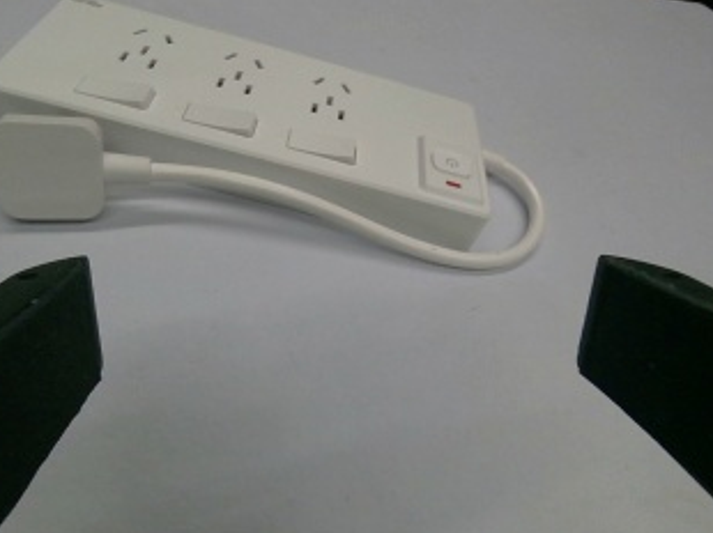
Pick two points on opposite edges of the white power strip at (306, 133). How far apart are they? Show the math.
Actual size ≈ 21.2 cm
Endpoints: (12, 49), (487, 186)
Apparent size = sqrt((487 - 12)^2 + (186 - 49)^2) = 494 px
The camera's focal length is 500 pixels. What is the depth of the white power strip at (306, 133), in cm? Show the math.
Distance from the camera = focal length * actual size / apparent size = 500 * 21.2 / 494 = 21.5 cm
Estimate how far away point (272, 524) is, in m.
0.14
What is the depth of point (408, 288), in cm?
20.8
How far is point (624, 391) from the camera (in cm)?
8.5
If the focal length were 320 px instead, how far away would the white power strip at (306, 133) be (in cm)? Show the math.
Distance from the camera = focal length * actual size / apparent size = 320 * 21.2 / 494 = 13.7 cm
